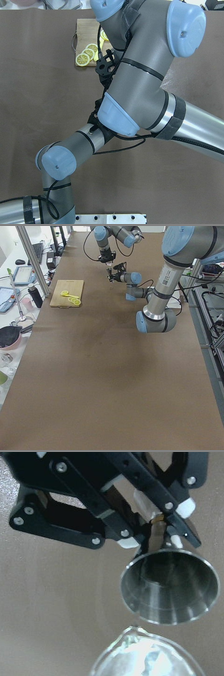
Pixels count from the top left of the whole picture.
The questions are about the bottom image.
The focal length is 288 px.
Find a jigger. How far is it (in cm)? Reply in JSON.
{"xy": [170, 589], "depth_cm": 16.1}
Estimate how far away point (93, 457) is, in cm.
14.3
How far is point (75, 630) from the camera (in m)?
0.44
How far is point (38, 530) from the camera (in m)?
0.17
